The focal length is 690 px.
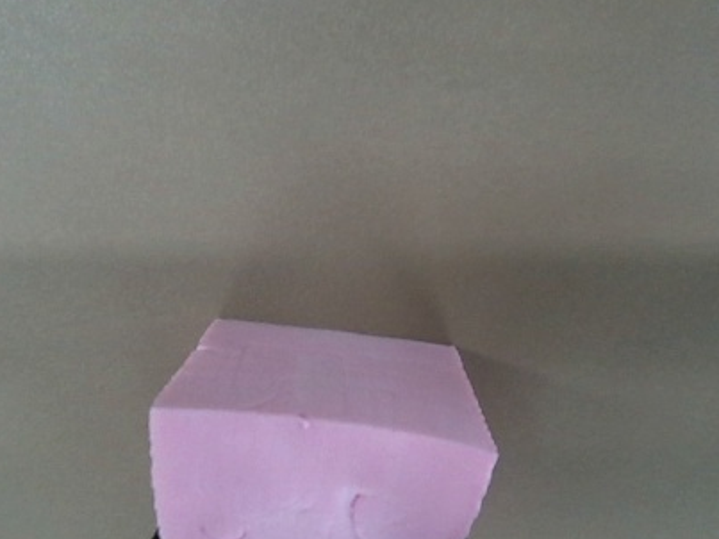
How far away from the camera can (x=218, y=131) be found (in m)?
0.168

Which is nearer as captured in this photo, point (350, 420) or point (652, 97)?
point (350, 420)

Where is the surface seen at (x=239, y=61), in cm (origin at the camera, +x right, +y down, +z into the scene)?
(-2.8, -4.9, 16.5)

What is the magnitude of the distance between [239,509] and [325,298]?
68 mm

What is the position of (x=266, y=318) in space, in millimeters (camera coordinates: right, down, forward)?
(-24, 13, 176)

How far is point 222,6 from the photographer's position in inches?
6.39

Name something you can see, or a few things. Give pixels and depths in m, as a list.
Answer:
- pink block [314, 498]: 0.119 m

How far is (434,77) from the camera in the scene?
0.165 metres

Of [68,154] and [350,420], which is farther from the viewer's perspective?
[68,154]

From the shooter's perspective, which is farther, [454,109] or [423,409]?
[454,109]

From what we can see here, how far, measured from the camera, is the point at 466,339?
0.177 metres

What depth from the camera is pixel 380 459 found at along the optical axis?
0.117 metres

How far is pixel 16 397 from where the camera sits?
179 millimetres

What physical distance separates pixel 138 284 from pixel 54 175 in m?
0.033

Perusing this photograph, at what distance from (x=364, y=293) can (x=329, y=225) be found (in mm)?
19

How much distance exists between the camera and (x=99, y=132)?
16.7cm

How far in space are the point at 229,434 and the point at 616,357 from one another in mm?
108

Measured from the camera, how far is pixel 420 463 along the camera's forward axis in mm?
118
